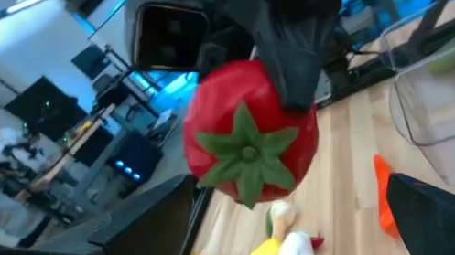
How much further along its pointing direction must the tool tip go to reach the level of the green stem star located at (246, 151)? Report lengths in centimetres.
Roughly 2.1 cm.
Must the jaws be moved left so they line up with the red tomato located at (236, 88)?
yes
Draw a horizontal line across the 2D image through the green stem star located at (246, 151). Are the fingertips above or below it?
The fingertips appear below the green stem star located at (246, 151) in the 2D image.
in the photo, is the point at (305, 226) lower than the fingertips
Yes.
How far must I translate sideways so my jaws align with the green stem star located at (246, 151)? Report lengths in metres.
For the green stem star located at (246, 151): 0.017 m left.
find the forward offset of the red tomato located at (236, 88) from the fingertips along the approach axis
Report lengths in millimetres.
30 mm along the approach axis.
